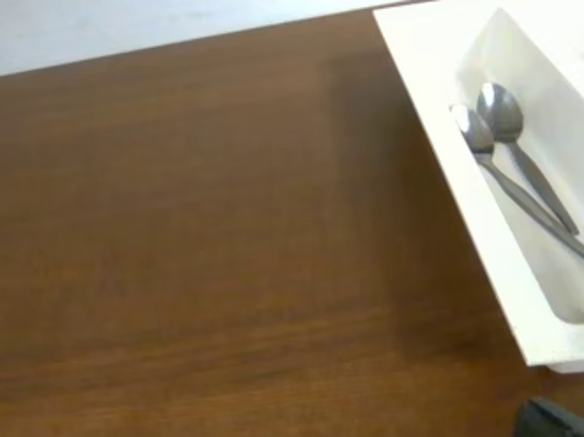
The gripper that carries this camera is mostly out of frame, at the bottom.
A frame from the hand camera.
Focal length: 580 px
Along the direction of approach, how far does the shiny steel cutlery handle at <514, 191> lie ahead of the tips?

about 24.5 cm

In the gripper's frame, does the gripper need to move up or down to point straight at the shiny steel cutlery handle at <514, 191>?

down

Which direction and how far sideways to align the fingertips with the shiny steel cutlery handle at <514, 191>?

right: 16.1 cm

